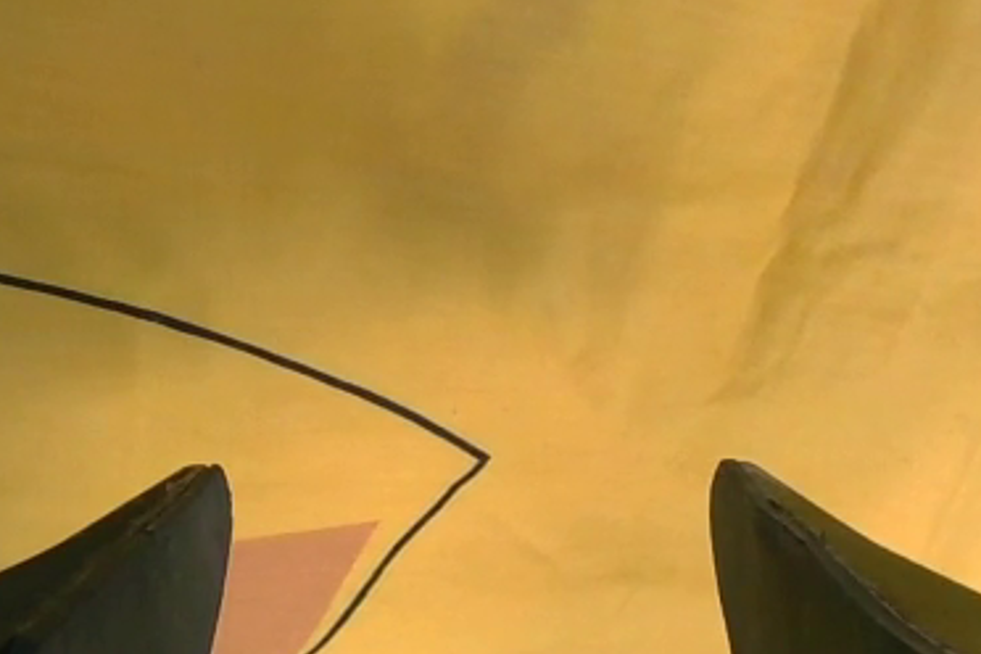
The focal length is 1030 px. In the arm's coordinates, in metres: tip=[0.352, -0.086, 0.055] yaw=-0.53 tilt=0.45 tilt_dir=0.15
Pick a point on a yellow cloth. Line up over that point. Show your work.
Yellow cloth: at (652, 96)
Spot straight below the gripper: (394, 355)
Gap right in the picture ≈ 0.044 m
Gap up in the picture ≈ 0.042 m
Picture right, in the arm's axes = (cos(yaw), sin(yaw)) = (cos(-0.53), sin(-0.53)) = (0.863, -0.506)
Picture up, in the arm's axes = (-sin(yaw), cos(yaw)) = (0.506, 0.863)
Move = gap right × picture right + gap up × picture up = 0.044 × (0.863, -0.506) + 0.042 × (0.506, 0.863) = (0.059, 0.014) m
Target = tip + move = (0.352, -0.086) + (0.059, 0.014) = (0.411, -0.072) m
Distance to move = √(0.059² + 0.014²) = 0.061 m
Lined up before moving (within 0.02 m)? 0.061 ≥ 0.02, so no
